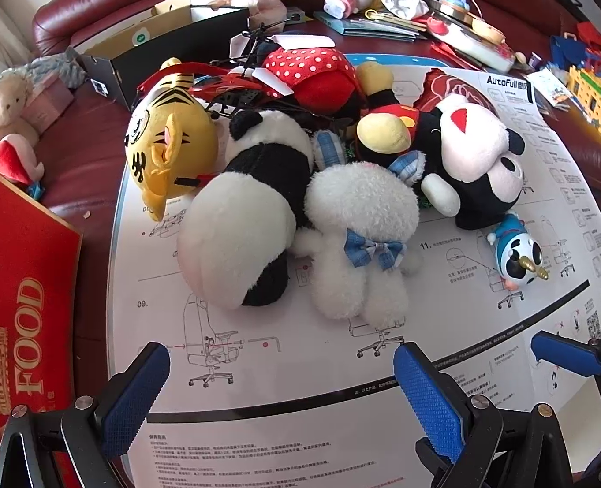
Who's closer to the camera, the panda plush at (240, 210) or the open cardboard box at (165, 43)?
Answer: The panda plush is the nearer one.
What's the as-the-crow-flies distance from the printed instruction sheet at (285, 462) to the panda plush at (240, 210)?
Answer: Somewhere around 0.180 meters.
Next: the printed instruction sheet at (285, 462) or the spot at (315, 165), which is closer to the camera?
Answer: The printed instruction sheet at (285, 462).
